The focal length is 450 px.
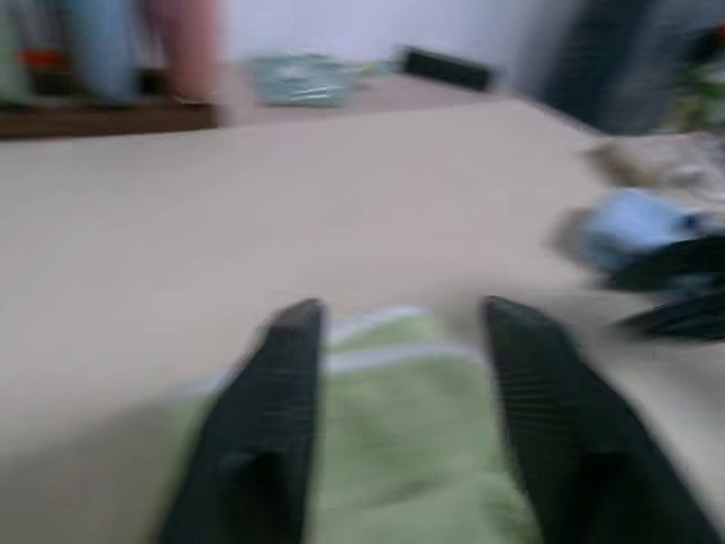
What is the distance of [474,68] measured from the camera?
0.761m

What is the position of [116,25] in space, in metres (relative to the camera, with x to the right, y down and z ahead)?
(-0.196, -0.198, 0.350)

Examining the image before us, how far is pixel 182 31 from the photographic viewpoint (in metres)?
0.381

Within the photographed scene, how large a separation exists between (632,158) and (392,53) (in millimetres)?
458

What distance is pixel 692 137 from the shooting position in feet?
2.053

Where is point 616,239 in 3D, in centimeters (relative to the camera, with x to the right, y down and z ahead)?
(20.8, -2.8, 36.4)

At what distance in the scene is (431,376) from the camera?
242 millimetres

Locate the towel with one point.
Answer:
(395, 455)

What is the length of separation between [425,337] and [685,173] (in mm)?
465

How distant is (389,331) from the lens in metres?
0.262

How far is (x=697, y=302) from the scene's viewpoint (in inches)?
8.47

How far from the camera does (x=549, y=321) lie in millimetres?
85

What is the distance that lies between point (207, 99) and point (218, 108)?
0.012 meters

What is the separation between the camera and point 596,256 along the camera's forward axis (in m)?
0.376

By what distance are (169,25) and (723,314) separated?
44.5cm
